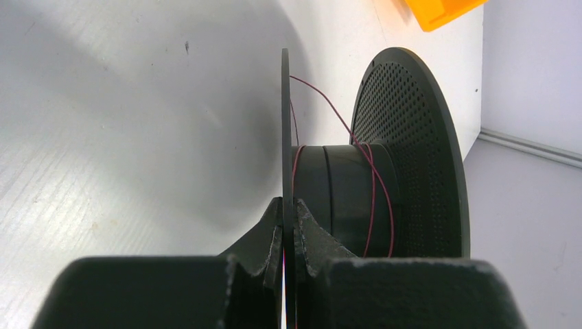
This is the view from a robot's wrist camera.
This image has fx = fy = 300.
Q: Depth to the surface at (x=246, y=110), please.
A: 247mm
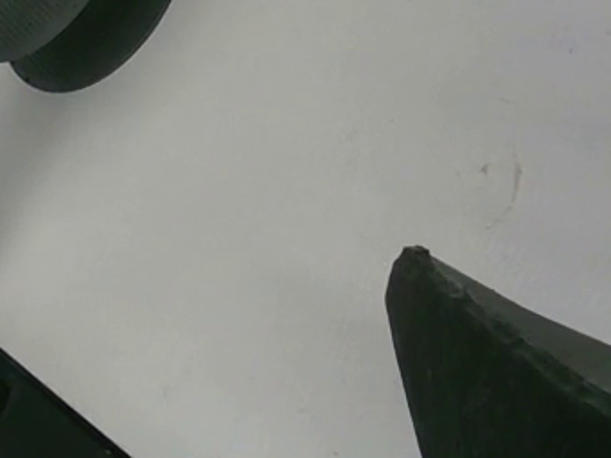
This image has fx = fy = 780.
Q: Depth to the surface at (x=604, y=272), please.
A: 370mm
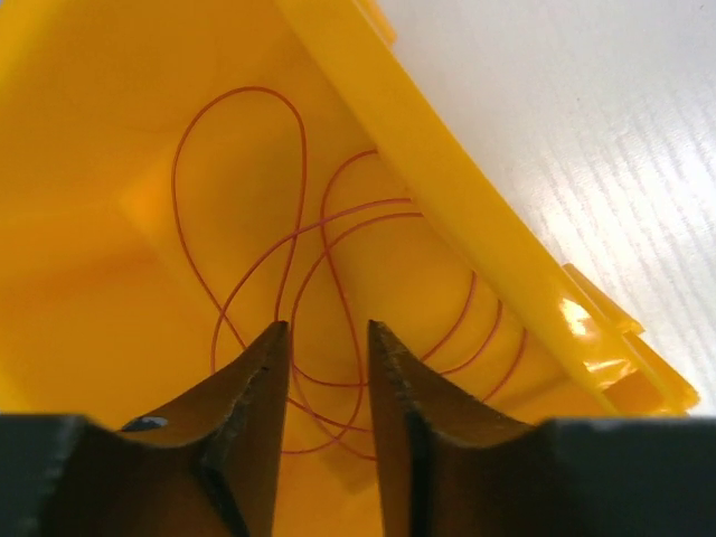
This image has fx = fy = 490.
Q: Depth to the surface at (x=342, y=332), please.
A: 175mm
